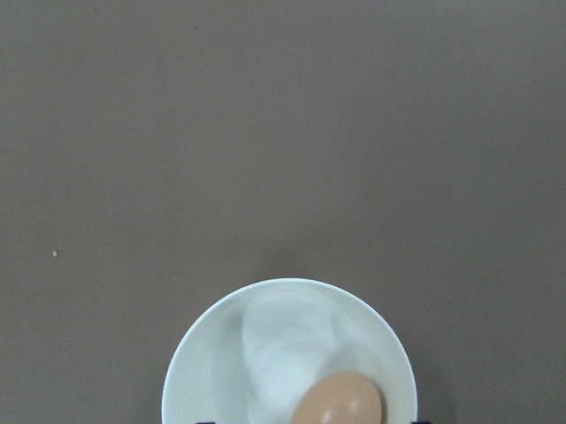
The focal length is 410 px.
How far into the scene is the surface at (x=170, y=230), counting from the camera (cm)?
Depth: 23.9 cm.
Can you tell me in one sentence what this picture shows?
A smooth, brownish egg-shaped object sits in a round white dish on a plain dark grey surface, with the dark tips of a gripper just showing at the bottom edge.
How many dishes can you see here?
Just one
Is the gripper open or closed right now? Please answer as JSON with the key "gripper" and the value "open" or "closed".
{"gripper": "open"}
